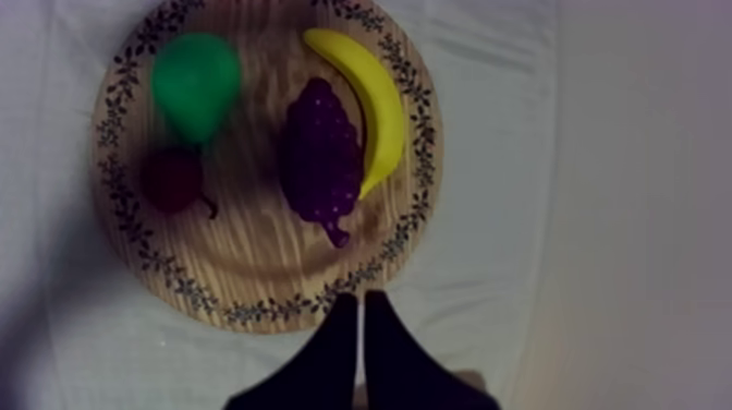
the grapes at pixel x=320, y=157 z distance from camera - 30.8 cm.
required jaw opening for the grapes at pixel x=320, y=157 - 6.7 cm.
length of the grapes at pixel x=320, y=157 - 11.6 cm.
